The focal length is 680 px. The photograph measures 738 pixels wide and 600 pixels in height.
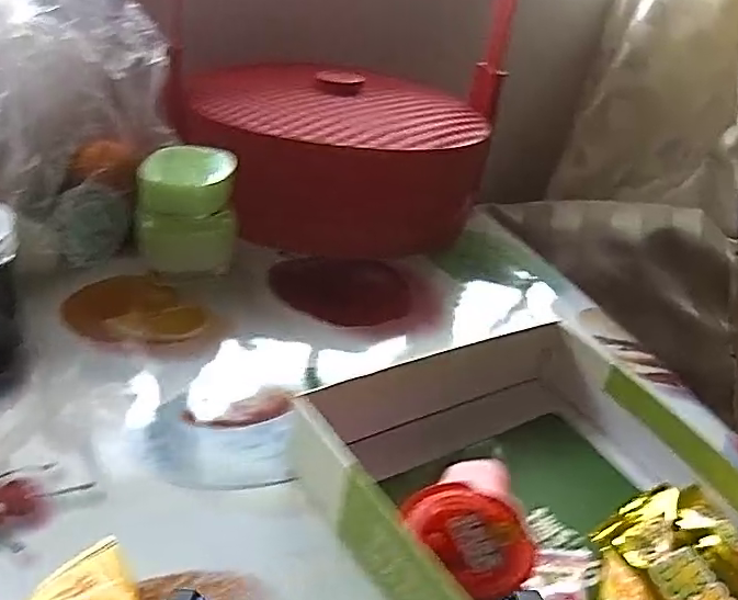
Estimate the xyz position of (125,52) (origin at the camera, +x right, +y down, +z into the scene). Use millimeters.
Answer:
(-138, -151, 360)

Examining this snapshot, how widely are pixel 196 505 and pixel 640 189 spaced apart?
62.3cm

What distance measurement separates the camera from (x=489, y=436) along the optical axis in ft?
0.953

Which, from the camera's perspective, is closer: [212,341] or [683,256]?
[212,341]

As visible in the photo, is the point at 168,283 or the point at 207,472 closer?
the point at 207,472

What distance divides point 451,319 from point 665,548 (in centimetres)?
18.4

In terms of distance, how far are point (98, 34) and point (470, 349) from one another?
27.4 centimetres

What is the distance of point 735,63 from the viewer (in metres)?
0.628

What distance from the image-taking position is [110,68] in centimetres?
35.6

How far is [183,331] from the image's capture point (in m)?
0.324

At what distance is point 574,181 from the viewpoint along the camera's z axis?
0.708m

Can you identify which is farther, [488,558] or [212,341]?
[212,341]

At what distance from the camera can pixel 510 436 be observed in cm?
29.2

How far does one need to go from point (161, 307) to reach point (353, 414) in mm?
134

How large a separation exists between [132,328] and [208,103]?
6.56 inches

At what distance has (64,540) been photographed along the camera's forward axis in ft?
0.688

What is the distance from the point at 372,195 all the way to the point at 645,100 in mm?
437

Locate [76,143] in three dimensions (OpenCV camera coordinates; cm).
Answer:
(-16.5, -9.6, 35.7)

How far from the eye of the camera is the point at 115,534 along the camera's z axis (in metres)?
0.216

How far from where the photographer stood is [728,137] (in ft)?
2.047

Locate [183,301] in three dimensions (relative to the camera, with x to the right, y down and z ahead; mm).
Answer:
(-97, -1, 347)

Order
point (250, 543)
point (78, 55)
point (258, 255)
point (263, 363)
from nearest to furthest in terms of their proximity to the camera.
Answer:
1. point (250, 543)
2. point (263, 363)
3. point (78, 55)
4. point (258, 255)

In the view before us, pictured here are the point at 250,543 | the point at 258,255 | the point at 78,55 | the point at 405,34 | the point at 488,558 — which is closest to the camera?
the point at 488,558
